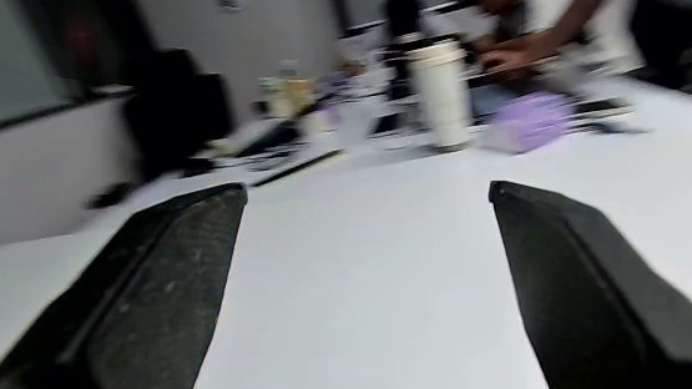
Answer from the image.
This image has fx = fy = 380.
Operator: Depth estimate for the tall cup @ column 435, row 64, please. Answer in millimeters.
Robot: ~611 mm.
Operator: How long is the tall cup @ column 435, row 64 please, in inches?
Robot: ~7.2 in.
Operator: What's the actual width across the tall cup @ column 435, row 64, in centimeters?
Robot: ~8.3 cm.
